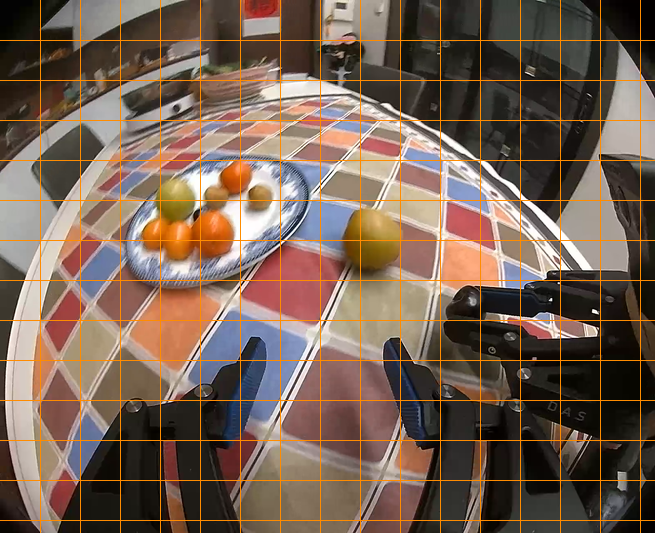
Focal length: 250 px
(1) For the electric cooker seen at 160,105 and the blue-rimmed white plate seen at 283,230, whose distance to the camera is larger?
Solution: Ranking the electric cooker seen at 160,105 and the blue-rimmed white plate seen at 283,230 by depth, the farther comes out as the electric cooker.
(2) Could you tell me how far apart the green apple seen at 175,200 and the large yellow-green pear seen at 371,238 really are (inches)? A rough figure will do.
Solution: distance from the green apple seen at 175,200 to the large yellow-green pear seen at 371,238 is roughly 8 in
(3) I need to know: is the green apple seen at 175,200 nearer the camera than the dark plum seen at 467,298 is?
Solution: no
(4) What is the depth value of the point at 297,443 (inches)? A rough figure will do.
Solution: The point at 297,443 has a depth from the camera of 5 in.
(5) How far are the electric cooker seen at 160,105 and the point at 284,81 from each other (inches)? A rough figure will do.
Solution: Between the electric cooker seen at 160,105 and the point at 284,81, the distance is 21 in.
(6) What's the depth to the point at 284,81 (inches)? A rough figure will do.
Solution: In camera coordinates, the point at 284,81 has a depth of 31 in.
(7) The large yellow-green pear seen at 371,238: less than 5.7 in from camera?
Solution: no
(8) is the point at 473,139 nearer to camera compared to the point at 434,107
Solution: yes
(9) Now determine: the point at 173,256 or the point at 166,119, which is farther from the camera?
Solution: Comparing how far the point at 173,256 and the point at 166,119 are from the camera, the farther is the point at 166,119.
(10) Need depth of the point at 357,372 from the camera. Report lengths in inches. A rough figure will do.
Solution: The depth of the point at 357,372 is 6 in.
